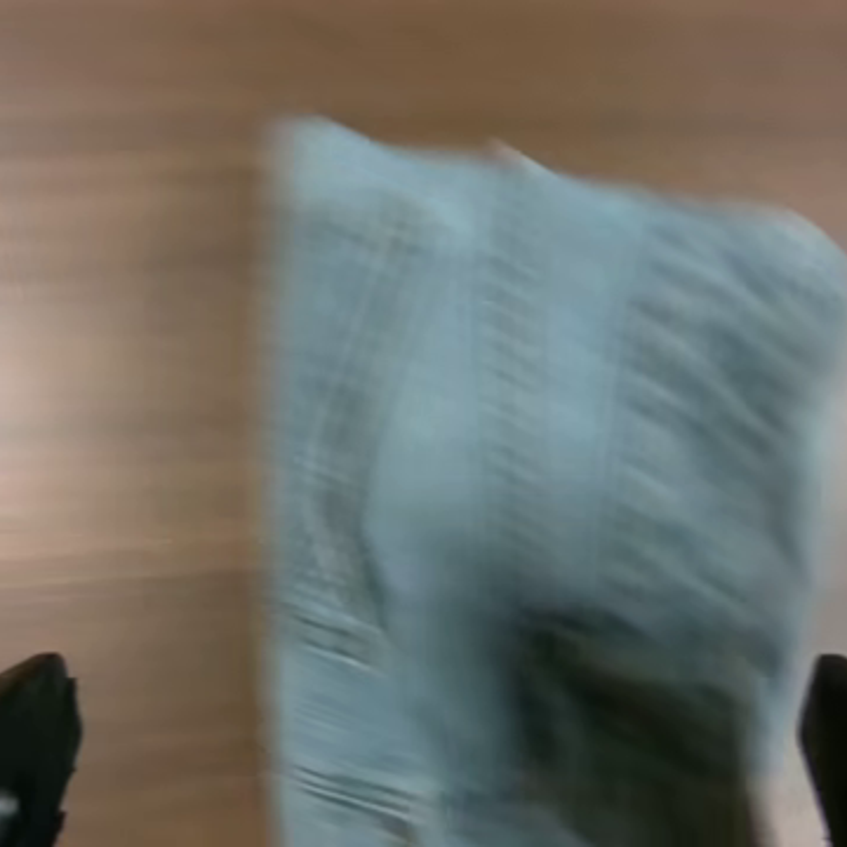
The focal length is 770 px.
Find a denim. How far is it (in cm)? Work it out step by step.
Position in the image: (563, 339)
Edge pixels: (269, 483), (819, 487)
Size in the image = √((819 - 269)² + (487 - 483)²) = 550 px
Physical size ≈ 22.3 cm
Distance from the camera = focal length · physical size / size in the image = 770 · 22.3 / 550 = 31.2 cm
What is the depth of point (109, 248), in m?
0.268
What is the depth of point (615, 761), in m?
0.309
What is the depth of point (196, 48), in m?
0.269
